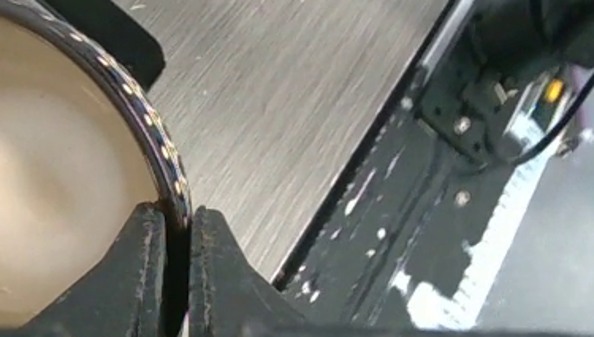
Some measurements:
> Camera-to-point at <282, 37> range in cm? Use a full sentence.
The distance between the camera and the point at <282, 37> comes out to 48 cm.
> how far between the point at <529, 48> and the point at <282, 37>
Report lengths in cm. Use a full sentence.
Taking depth into account, the point at <529, 48> and the point at <282, 37> are 18 cm apart.
> Compare the depth of the point at <205, 141> and the point at <401, 125>. Which is farther? Use a full sentence.
Given the point at <205, 141> and the point at <401, 125>, the farther one from the lens is the point at <401, 125>.
> Now find how far the point at <401, 125> is from the point at <205, 141>. Report lengths in cm. Use a full sentence.
The estimated distance from the point at <401, 125> to the point at <205, 141> is 15 cm.
